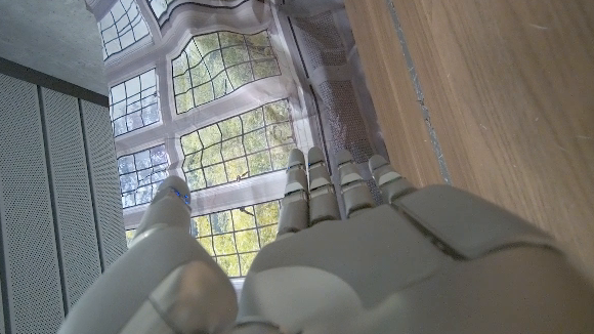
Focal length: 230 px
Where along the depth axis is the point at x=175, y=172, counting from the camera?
26.2 inches.
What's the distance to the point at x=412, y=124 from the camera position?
15.3 inches.
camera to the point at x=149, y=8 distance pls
27.3 inches.
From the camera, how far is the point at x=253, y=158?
23.2 inches.
